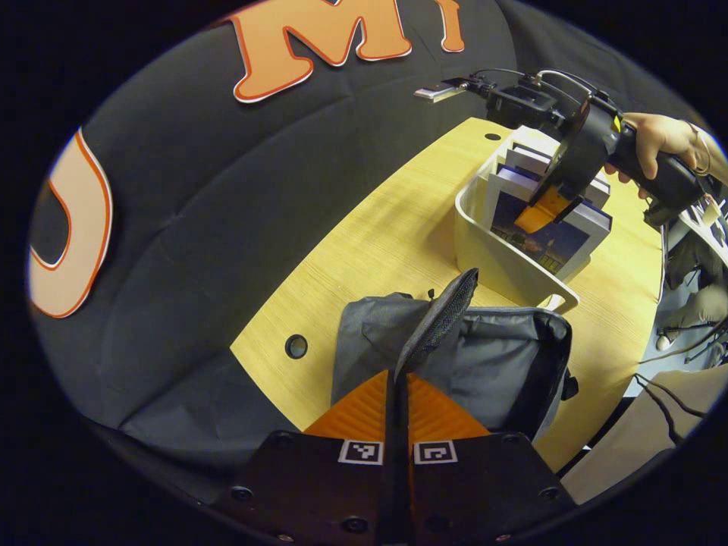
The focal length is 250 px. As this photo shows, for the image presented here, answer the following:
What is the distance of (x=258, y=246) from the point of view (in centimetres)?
41.6

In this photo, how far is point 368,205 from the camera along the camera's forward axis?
59.6 centimetres

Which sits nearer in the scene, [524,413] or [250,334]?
[524,413]

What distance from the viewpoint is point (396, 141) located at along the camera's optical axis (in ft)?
1.70

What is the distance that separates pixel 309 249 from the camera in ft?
1.84

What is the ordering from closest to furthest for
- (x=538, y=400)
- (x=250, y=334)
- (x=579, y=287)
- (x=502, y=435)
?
(x=502, y=435), (x=538, y=400), (x=579, y=287), (x=250, y=334)

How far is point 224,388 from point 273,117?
694 millimetres

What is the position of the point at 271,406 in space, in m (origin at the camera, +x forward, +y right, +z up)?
(0.451, -0.225, -0.344)

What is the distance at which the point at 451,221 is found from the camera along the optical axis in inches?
20.35

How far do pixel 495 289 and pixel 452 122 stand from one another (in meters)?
0.67

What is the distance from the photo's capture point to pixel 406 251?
20.08 inches

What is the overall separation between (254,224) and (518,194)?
393 millimetres

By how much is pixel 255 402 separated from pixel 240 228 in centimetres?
45.8

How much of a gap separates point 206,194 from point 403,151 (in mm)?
508

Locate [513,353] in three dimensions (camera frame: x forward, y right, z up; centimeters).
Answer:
(32.7, 24.6, -15.4)

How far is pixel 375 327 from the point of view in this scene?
1.335 feet

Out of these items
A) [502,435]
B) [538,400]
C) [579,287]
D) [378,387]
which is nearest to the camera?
[502,435]

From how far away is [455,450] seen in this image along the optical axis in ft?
0.19

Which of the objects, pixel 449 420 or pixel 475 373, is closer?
pixel 449 420

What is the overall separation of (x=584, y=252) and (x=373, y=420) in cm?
31.0

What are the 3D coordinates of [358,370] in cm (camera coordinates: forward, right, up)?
(38.5, -1.3, -18.9)

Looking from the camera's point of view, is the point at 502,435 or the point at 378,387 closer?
the point at 502,435

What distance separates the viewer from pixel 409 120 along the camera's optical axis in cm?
48.1
